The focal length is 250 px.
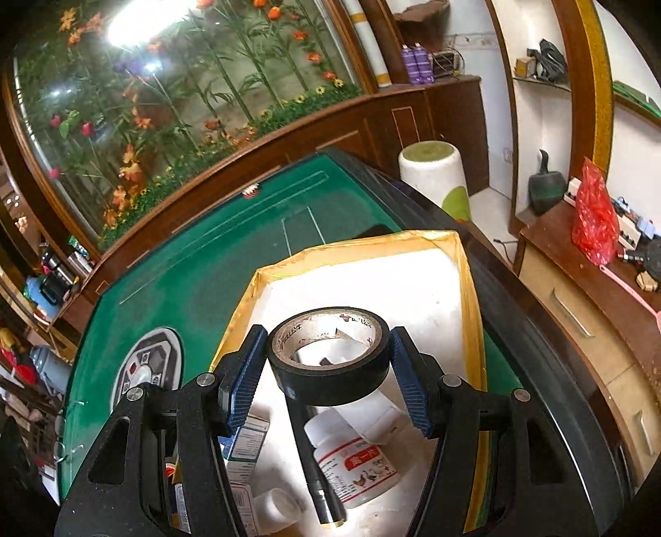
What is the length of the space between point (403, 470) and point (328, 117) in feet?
4.191

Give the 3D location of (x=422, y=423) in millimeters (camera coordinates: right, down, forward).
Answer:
(30, 48, 65)

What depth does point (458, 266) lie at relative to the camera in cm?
15.7

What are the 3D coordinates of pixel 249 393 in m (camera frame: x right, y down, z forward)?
(-0.029, 0.046, 0.085)

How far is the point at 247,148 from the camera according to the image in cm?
106.8

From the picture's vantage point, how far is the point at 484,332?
163 mm

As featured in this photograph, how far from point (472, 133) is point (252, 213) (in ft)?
4.309

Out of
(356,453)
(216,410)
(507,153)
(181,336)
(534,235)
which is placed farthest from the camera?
(507,153)

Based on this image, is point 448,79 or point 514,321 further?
point 448,79

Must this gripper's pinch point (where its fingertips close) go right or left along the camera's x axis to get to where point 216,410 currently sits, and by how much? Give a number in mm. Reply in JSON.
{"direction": "left", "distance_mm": 36}

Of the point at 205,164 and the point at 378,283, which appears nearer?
the point at 378,283

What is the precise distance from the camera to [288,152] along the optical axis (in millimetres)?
1129

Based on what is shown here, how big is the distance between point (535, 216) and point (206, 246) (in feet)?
4.391

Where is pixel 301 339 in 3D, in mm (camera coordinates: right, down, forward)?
(-14, 37, 133)

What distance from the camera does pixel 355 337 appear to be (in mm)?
134

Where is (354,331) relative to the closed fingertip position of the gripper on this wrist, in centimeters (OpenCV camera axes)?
(1.3, -0.4, 0.4)

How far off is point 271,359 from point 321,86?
1315mm

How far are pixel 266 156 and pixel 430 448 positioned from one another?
124.2 cm

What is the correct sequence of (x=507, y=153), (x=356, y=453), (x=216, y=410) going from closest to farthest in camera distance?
(x=216, y=410) < (x=356, y=453) < (x=507, y=153)

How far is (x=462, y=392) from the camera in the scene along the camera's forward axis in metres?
0.066

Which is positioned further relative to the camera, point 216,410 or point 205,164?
point 205,164

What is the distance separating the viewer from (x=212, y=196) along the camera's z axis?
115.0 cm

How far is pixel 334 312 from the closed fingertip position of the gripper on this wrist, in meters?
0.016

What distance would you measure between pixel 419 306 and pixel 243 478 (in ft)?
0.611

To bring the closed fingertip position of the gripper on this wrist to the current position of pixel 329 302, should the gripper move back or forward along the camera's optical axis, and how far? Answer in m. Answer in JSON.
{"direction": "forward", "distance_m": 0.076}

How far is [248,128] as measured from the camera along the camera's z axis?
1.061m

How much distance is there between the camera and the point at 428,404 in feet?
0.217
